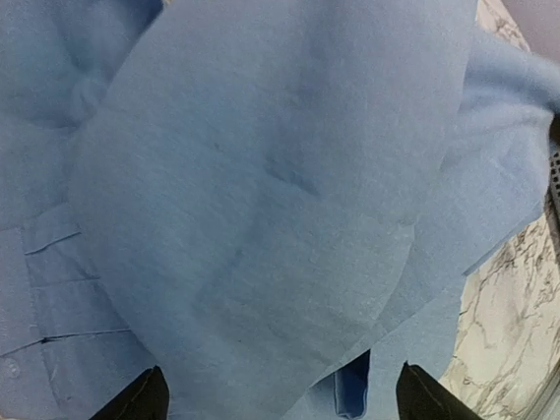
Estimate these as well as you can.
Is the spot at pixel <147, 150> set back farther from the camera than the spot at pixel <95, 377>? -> No.
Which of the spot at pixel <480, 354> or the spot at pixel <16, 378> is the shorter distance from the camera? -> spot at pixel <16, 378>
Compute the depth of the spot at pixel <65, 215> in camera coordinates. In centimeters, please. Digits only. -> 16.5
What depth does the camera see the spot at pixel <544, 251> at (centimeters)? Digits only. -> 32.9
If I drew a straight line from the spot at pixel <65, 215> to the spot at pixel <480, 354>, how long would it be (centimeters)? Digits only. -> 35.7
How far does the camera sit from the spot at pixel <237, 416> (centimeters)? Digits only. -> 11.3
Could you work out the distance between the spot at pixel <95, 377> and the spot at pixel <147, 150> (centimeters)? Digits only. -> 13.3
